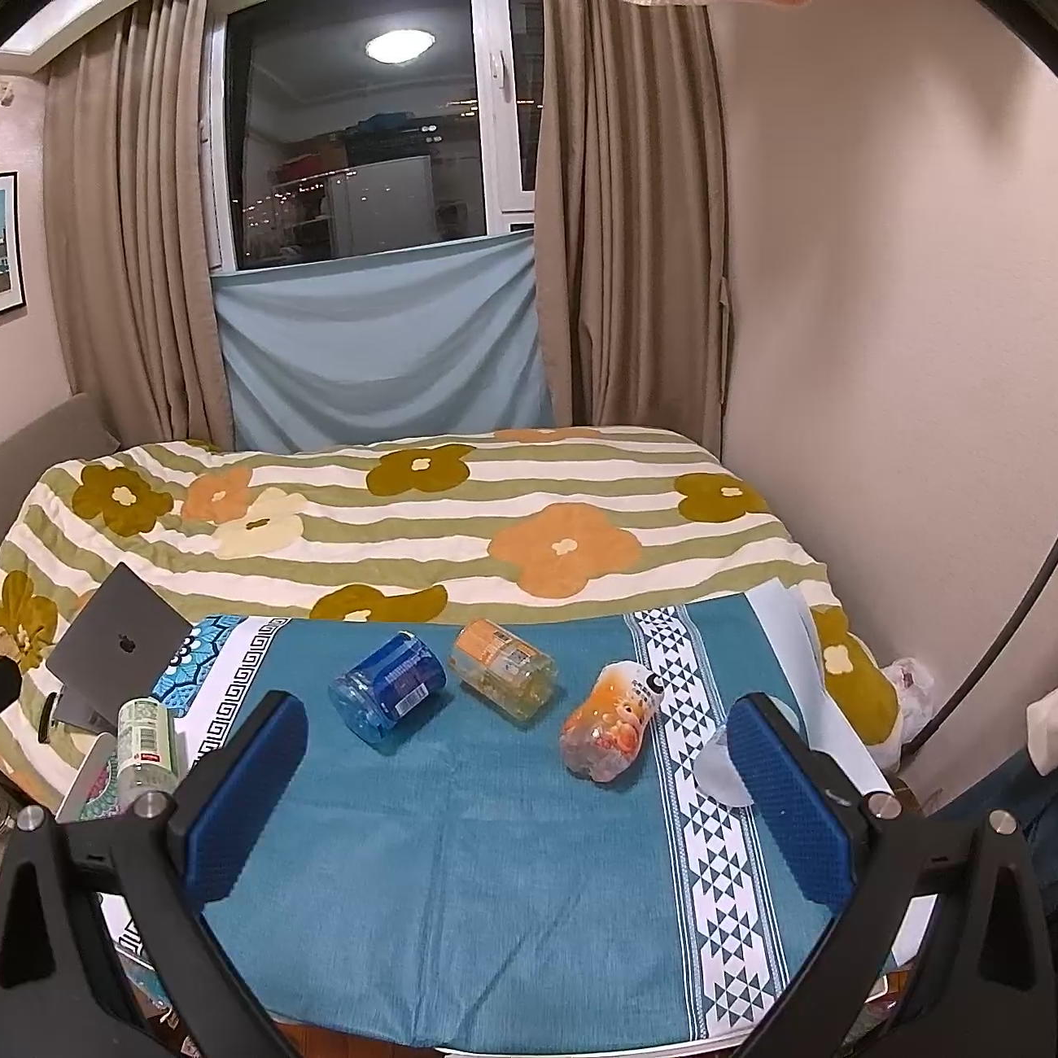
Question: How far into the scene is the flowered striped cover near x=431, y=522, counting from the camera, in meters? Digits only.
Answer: 1.028

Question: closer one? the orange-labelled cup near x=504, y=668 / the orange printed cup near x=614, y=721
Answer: orange printed cup

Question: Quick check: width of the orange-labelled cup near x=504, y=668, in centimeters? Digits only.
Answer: 6.1

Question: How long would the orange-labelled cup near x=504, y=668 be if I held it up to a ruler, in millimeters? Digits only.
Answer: 95

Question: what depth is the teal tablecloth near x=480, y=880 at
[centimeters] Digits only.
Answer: 29.6

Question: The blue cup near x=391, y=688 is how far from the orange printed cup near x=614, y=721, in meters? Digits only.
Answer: 0.177

